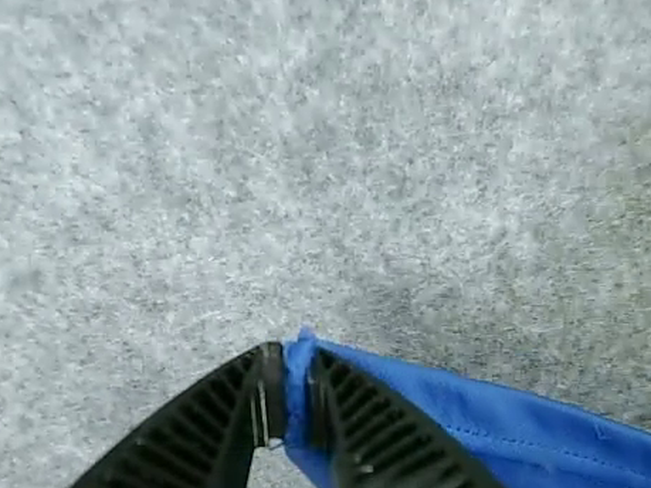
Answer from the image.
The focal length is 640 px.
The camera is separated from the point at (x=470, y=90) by 14 centimetres.
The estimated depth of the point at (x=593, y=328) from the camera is 16 centimetres.
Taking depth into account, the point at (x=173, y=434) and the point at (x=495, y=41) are 10 centimetres apart.
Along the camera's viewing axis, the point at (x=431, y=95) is 14 centimetres out.
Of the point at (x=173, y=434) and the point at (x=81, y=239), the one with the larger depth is the point at (x=81, y=239).
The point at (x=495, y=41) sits 14 centimetres from the camera.
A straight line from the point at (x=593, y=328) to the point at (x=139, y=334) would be 11 centimetres long.
